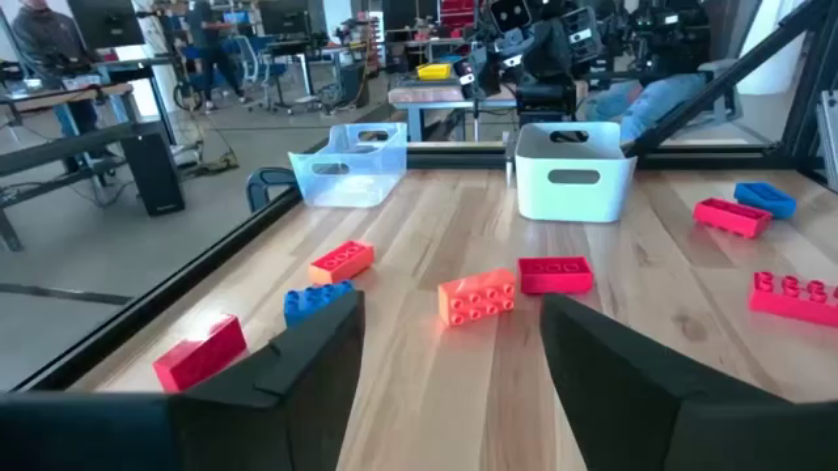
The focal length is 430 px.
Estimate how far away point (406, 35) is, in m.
4.16
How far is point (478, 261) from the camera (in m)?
0.46
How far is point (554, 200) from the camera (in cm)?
51.4
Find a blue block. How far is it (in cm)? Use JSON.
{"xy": [757, 195], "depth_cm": 50.8}
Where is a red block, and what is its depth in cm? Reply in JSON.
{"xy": [199, 357], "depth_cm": 31.2}
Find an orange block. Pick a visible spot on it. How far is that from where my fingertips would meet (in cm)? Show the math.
Where the fingertips would meet: pixel (461, 313), depth ≈ 11.0 cm
Orange block: pixel (475, 296), depth ≈ 35.6 cm
Ahead = object depth - fingertip depth = 35.6 - 11.0 = 24.6 cm
Right of the fingertips ≈ 3.5 cm
Down from the fingertips ≈ 2.8 cm
Total distance = √(ahead² + right² + down²) = √(24.6² + 3.5² + 2.8²) = 25.0 cm
